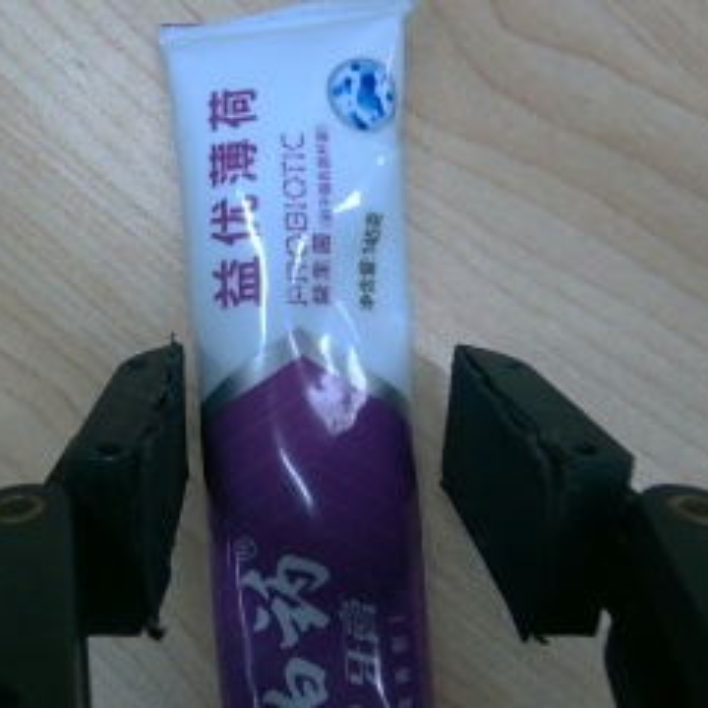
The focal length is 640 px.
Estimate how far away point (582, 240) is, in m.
0.118
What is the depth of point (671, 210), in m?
0.118
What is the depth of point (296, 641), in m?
0.095
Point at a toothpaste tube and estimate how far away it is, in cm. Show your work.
Position in the image: (290, 75)
Edge pixels: (198, 360), (407, 353)
Size in pixels = √((407 - 198)² + (360 - 353)²) = 209 px
Real size ≈ 3.4 cm
Depth = focal length × real size / size in pixels = 640 × 3.4 / 209 = 10.4 cm
